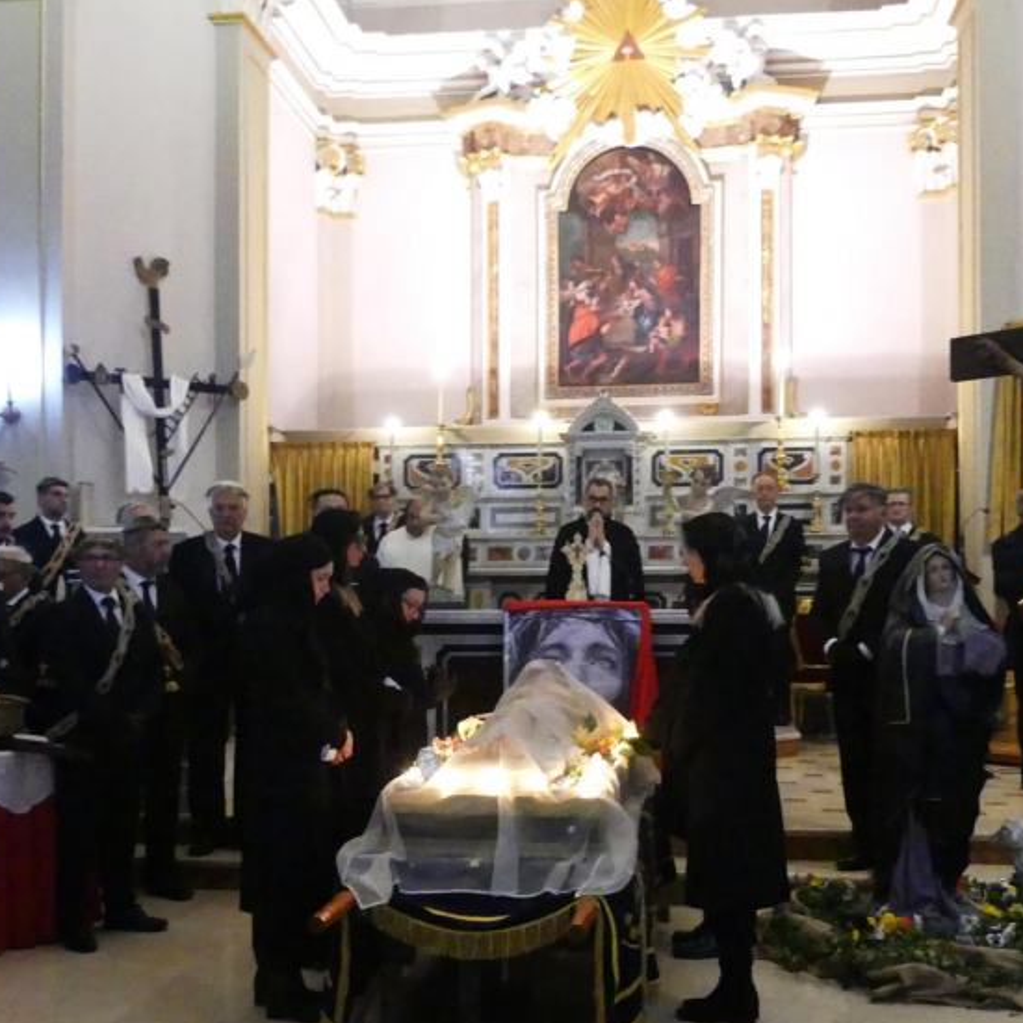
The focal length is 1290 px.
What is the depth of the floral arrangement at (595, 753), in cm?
509.0
